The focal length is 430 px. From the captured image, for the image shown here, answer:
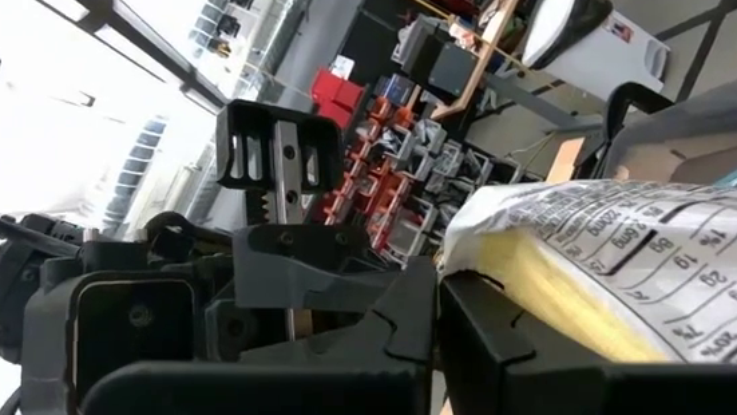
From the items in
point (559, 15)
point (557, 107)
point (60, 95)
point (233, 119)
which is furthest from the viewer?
point (60, 95)

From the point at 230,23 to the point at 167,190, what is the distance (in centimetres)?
170.1

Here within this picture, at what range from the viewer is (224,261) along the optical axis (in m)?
0.179

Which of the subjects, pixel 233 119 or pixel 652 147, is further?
pixel 652 147

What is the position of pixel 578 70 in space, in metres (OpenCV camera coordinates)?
(0.974, -0.635, 1.938)

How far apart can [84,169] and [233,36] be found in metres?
1.750

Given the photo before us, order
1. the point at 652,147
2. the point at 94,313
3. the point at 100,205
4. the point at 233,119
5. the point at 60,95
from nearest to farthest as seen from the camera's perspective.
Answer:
1. the point at 94,313
2. the point at 233,119
3. the point at 652,147
4. the point at 60,95
5. the point at 100,205

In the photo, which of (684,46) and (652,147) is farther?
(684,46)

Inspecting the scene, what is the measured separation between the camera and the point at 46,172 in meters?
3.146

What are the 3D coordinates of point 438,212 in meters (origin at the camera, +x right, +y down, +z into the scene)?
(0.364, 0.024, 2.240)

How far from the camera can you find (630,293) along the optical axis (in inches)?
3.21

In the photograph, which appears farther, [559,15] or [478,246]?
[559,15]

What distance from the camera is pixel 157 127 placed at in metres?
3.794

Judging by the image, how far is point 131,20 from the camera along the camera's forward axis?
6.525 ft

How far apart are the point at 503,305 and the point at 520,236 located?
0.99 inches

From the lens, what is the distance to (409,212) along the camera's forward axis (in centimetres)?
227.8

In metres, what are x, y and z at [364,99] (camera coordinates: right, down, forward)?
(-0.018, -0.554, 2.218)

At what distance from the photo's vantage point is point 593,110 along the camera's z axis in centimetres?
237.1

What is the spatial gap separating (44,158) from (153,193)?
3.375ft

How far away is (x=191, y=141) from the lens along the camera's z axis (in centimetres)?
414.8

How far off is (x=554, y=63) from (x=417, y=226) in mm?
1016

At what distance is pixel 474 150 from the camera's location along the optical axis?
2273 millimetres

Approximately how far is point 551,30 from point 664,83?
0.606 metres
